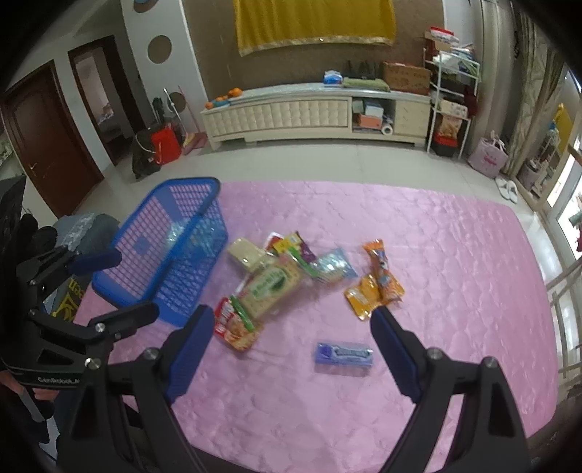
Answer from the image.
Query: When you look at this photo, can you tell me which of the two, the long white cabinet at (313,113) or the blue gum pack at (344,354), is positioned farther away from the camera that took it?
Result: long white cabinet
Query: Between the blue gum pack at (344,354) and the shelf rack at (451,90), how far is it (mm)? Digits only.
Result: 1675
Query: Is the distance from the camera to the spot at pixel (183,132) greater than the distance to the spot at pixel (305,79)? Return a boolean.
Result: True
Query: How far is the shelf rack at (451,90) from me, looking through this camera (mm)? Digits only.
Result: 909
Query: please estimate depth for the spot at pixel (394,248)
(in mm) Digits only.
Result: 379
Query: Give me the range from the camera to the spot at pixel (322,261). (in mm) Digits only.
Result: 359
